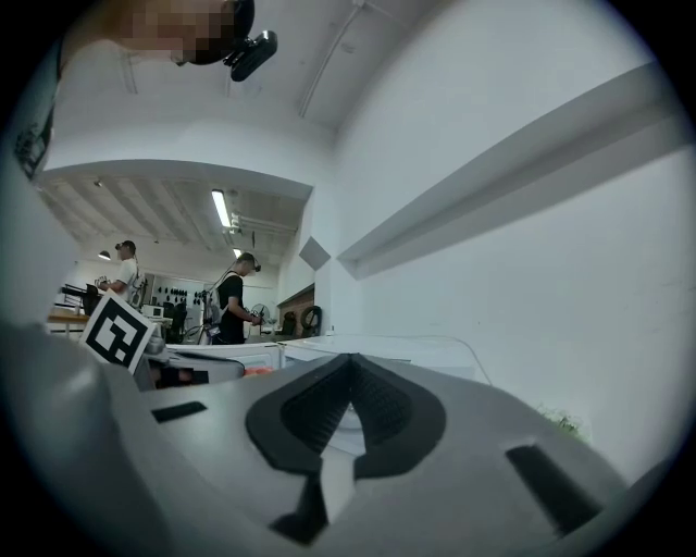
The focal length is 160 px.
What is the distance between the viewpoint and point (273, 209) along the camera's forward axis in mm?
3186

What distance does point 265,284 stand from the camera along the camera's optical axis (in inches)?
234.58

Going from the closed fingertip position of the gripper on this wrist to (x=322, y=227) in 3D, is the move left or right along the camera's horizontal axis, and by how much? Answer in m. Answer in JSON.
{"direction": "left", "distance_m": 0.179}

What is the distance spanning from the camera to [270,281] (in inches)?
238.68

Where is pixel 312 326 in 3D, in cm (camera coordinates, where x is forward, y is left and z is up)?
(110.6, 25.1, -36.9)

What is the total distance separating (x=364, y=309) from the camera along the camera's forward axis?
1040 mm

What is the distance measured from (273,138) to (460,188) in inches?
63.59

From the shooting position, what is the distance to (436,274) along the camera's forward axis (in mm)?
606

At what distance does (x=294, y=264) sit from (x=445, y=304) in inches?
115.25

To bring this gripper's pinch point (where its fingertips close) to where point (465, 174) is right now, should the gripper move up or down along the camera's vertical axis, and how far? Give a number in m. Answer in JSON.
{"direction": "up", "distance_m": 0.360}

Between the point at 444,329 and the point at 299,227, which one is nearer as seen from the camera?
the point at 444,329

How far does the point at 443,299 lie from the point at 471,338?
0.176m

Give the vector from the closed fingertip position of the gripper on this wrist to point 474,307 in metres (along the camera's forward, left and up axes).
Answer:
(0.348, -0.422, -0.055)

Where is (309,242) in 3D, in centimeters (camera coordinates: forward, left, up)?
(116.2, 28.5, 23.7)

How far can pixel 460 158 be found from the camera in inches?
14.40

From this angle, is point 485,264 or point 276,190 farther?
point 276,190

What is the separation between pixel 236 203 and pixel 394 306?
3689 millimetres

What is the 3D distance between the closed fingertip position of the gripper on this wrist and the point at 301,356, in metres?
0.308

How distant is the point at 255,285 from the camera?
18.829 ft

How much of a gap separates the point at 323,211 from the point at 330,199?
0.138 m

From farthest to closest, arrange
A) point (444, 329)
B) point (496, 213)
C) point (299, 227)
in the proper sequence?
point (299, 227), point (444, 329), point (496, 213)

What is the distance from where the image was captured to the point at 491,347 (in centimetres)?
38.3

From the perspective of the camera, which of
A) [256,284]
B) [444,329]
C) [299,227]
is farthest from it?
[256,284]

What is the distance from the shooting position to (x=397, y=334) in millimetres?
755

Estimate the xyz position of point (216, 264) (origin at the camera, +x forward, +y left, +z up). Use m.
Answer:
(5.389, 5.137, 0.375)

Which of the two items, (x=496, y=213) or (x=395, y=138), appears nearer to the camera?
(x=496, y=213)

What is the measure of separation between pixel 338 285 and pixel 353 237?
1.163 feet
